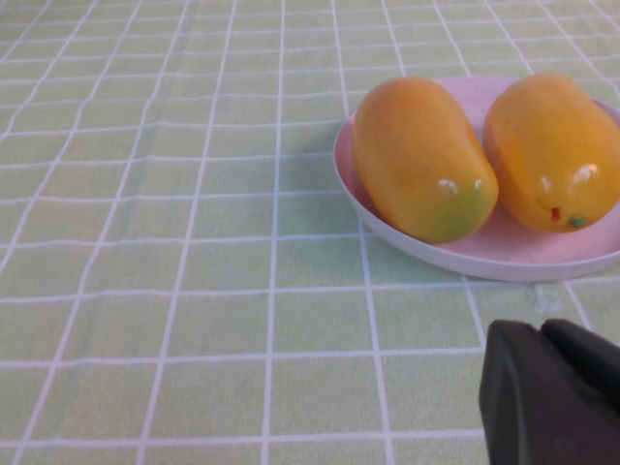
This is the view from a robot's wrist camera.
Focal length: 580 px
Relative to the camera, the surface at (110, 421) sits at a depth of 24.3 centimetres.
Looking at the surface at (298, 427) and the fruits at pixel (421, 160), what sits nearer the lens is the surface at (298, 427).
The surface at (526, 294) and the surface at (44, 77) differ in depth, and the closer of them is the surface at (526, 294).
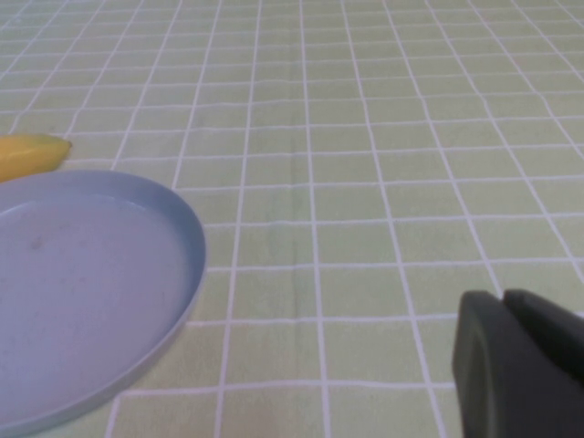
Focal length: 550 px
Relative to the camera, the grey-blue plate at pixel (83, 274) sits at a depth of 32.3 centimetres.
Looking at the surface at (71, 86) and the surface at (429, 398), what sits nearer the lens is the surface at (429, 398).
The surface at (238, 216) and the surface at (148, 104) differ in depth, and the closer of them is the surface at (238, 216).
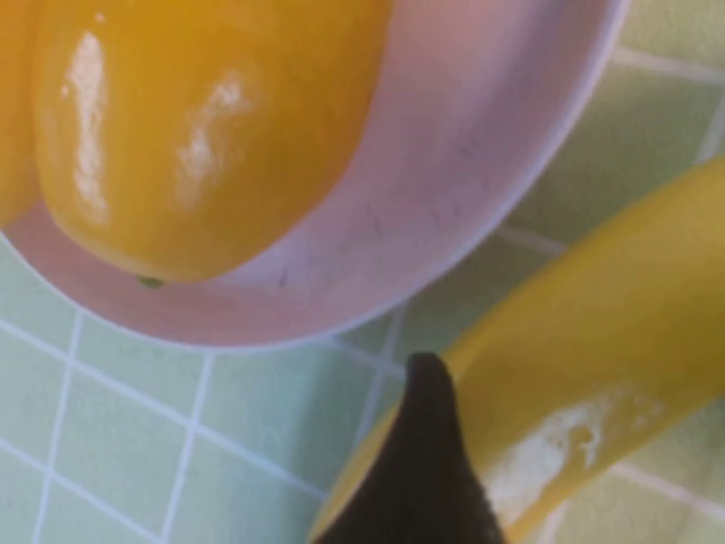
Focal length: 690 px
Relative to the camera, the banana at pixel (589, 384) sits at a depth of 11.5 centimetres.
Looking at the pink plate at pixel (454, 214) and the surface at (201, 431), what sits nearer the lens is the pink plate at pixel (454, 214).
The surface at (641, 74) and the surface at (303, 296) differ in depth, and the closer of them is the surface at (641, 74).
